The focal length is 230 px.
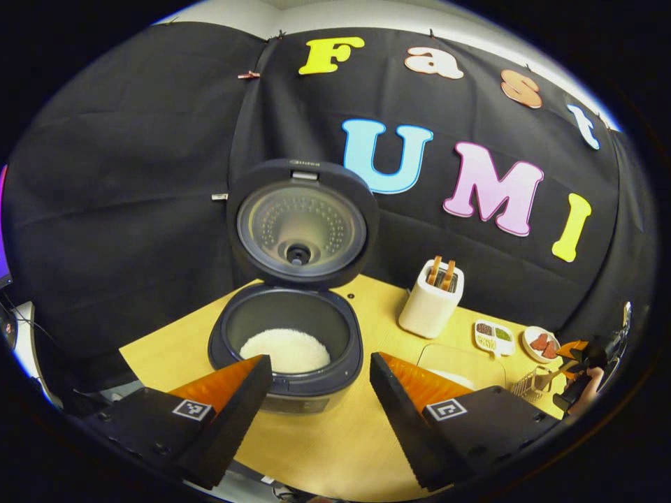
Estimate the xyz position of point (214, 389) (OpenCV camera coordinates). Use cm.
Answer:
(-6.1, 8.1, 8.1)

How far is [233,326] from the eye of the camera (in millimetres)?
305

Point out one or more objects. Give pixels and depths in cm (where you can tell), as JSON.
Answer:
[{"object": "rice cooker", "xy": [349, 335], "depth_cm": 31.5}, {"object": "pale rounded container", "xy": [454, 360], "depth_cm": 44.4}, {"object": "holder", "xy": [528, 384]}, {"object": "white toaster", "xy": [431, 300], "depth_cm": 48.3}]

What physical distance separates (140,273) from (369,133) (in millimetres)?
1021

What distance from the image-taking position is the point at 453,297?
46.3 cm

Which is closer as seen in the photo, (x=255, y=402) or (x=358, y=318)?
(x=255, y=402)

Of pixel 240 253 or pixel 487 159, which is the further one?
pixel 487 159

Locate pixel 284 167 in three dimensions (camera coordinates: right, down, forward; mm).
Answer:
(-61, -117, 249)

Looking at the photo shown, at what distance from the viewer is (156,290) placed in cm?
66.7

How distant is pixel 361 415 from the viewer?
0.974 feet

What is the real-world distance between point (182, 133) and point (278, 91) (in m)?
0.444

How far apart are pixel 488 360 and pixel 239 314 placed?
2.084 ft

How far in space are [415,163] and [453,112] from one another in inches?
11.31

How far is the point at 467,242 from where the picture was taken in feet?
2.243

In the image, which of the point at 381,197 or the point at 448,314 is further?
the point at 381,197

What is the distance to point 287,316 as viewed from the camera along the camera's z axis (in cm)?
40.1

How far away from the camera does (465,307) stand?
737 mm

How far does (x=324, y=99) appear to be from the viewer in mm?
675
